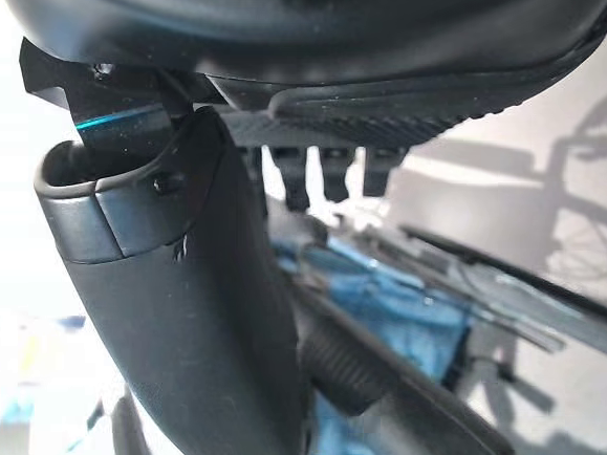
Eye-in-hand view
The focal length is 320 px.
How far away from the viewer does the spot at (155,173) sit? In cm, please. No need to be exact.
Around 6 centimeters.

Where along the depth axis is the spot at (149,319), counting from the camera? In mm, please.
About 74 millimeters from the camera.

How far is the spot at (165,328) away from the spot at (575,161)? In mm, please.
approx 847 millimeters

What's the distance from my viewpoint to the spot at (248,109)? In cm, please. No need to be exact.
The depth is 7 centimeters.

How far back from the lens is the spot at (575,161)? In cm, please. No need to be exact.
About 66 centimeters from the camera.

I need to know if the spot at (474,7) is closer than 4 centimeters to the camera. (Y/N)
N

